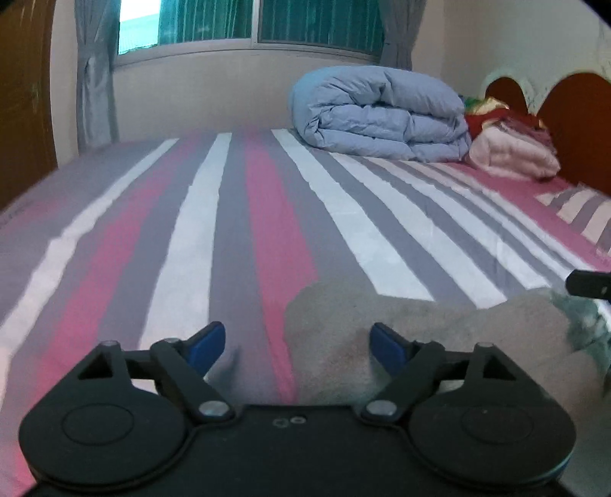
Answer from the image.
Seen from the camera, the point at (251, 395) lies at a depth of 0.16 m.
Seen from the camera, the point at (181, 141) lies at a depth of 0.83 m.
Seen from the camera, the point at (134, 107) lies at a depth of 1.12 m.
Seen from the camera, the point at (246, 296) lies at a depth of 0.23 m.
